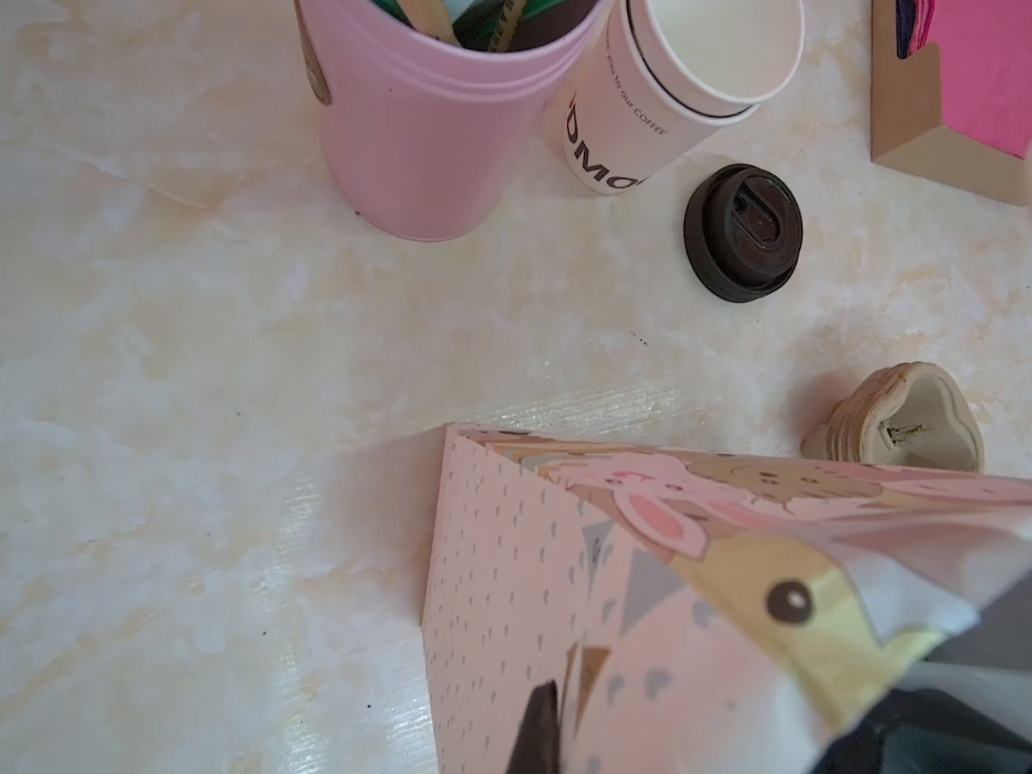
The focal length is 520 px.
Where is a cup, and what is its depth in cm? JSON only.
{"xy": [672, 93], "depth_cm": 23.6}
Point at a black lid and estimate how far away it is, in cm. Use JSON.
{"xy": [744, 221], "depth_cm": 35.5}
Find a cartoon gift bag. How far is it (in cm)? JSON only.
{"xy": [595, 676], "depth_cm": 7.9}
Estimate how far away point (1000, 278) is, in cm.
48.8
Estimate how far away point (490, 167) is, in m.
0.240
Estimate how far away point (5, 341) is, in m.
0.238
